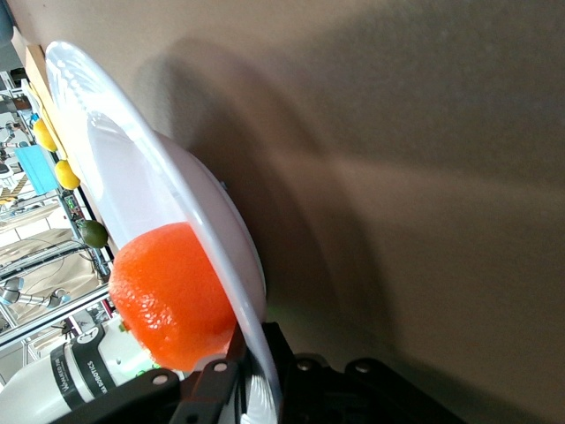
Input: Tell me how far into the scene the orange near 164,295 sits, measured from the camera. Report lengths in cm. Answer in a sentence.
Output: The range from the camera to the orange near 164,295 is 13.6 centimeters.
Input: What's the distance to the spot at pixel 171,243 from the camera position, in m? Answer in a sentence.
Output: From where the picture was taken, the spot at pixel 171,243 is about 0.149 meters away.
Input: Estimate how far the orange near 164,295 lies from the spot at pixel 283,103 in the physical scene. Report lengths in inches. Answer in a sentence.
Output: The segment joining the spot at pixel 283,103 and the orange near 164,295 has a length of 3.4 inches.
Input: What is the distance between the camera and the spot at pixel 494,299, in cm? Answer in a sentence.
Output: From where the picture was taken, the spot at pixel 494,299 is about 7.6 centimeters away.
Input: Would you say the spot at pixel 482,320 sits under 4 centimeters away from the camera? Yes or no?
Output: No
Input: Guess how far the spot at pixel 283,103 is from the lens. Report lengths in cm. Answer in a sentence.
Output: Relative to the camera, the spot at pixel 283,103 sits at a depth of 10.7 centimeters.
